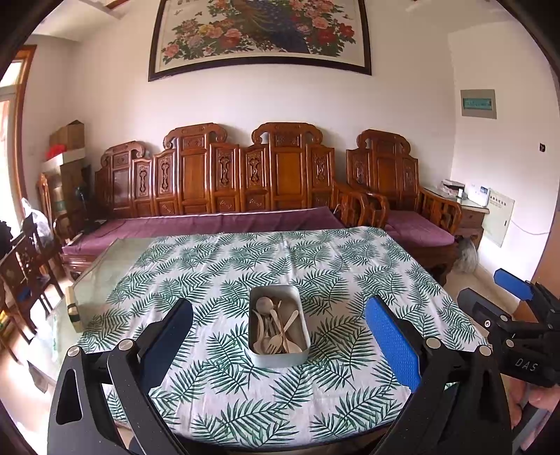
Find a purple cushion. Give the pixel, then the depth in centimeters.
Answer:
[209, 224], 135.2 centimeters

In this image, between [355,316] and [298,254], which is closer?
[355,316]

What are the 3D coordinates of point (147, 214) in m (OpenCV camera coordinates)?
(-1.083, -0.197, 1.517)

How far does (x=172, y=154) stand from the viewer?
1434 millimetres

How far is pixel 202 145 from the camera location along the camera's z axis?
1.435 m

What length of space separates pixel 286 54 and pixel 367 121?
0.846m

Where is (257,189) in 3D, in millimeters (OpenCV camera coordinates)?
(-162, -359, 1540)

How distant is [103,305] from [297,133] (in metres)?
1.546

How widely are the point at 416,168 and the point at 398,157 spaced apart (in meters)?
0.211

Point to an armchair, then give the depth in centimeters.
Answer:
[391, 174], 156.3 centimeters

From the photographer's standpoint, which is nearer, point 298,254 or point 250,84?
point 298,254

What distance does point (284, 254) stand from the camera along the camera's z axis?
78.8 centimetres

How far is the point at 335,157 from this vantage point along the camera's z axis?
1573 millimetres

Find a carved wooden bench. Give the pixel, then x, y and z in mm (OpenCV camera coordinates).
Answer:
(224, 174), at (-409, -469, 1505)

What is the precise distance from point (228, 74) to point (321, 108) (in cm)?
76.9

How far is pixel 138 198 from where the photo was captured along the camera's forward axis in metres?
1.483

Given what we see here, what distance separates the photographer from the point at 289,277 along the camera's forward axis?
0.671 m

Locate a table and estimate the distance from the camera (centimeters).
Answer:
[244, 412], 28.9 centimeters

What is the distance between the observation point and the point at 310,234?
0.945 m

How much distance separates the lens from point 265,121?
4.732 feet

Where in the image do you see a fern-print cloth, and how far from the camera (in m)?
(315, 259), 0.766 m

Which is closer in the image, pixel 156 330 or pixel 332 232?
pixel 156 330

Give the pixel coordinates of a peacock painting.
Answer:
[259,35]
